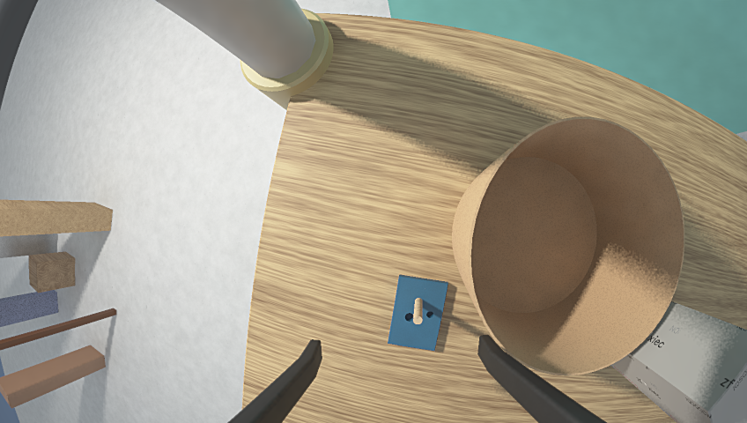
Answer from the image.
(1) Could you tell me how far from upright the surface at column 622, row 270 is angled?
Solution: 2 degrees
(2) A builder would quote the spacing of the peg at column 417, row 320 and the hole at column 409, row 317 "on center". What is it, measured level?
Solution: 1.6 centimetres
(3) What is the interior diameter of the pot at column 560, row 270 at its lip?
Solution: 13.5 centimetres
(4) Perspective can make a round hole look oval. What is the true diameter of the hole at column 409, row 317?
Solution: 0.8 centimetres
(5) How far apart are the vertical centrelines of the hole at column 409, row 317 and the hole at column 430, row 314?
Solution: 1.7 centimetres
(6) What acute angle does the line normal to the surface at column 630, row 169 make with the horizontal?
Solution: 1 degree
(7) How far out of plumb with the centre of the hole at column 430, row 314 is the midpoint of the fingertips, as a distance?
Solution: 2.1 centimetres
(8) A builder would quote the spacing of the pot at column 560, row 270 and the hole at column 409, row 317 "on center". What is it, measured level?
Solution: 12.0 centimetres
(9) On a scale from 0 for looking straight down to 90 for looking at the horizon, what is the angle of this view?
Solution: 8 degrees
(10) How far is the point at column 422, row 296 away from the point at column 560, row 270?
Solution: 12.1 centimetres
